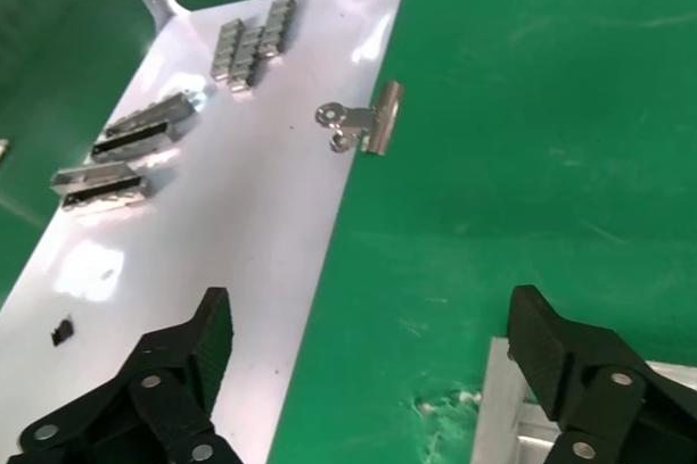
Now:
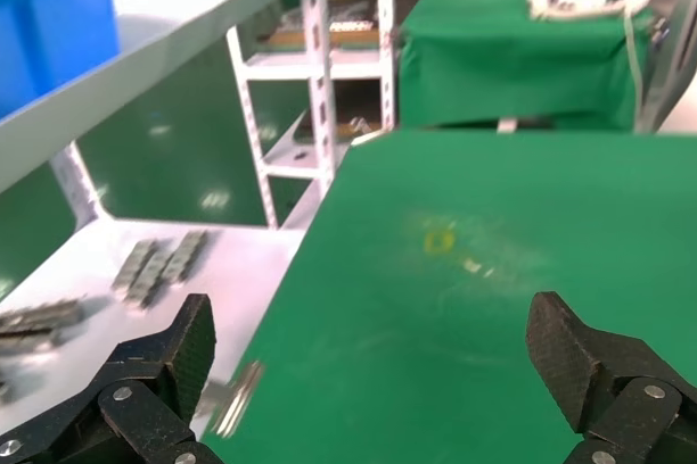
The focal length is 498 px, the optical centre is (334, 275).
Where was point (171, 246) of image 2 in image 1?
[259, 20]
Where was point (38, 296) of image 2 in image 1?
[143, 98]
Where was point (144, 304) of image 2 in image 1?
[247, 85]
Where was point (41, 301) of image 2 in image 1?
[148, 102]
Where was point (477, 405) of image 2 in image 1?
[677, 73]
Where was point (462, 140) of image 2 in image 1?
out of view
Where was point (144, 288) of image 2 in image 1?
[244, 67]
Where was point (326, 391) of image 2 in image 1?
[482, 98]
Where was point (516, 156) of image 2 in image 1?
out of view
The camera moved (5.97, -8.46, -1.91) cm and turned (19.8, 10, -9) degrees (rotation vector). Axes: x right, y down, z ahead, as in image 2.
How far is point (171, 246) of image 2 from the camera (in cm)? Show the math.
Match in image 1: (259, 20)
Lens distortion: small
Without the rotation = (259, 20) rotated by (-19.8, -10, 9) degrees = (205, 192)
Disparity in y = 192 − 246 = -54 px
Pixels from centre = 192 − 275 = -83 px
Depth = (focal length × move down − pixels from centre × move ahead) ÷ disparity = (498 × (-8.46) − (-83) × (-1.91)) ÷ (-54) = (-4213.08 − 158.53) ÷ (-54) = -4371.61 ÷ (-54) = 81.0 cm
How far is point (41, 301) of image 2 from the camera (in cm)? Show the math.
Match in image 1: (148, 102)
Lens distortion: small
Without the rotation = (148, 102) rotated by (-19.8, -10, 9) degrees = (75, 241)
Disparity in y = 241 − 301 = -60 px
Pixels from centre = 241 − 275 = -34 px
Depth = (focal length × move down − pixels from centre × move ahead) ÷ disparity = (498 × (-8.46) − (-34) × (-1.91)) ÷ (-60) = (-4213.08 − 64.94) ÷ (-60) = -4278.02 ÷ (-60) = 71.3 cm
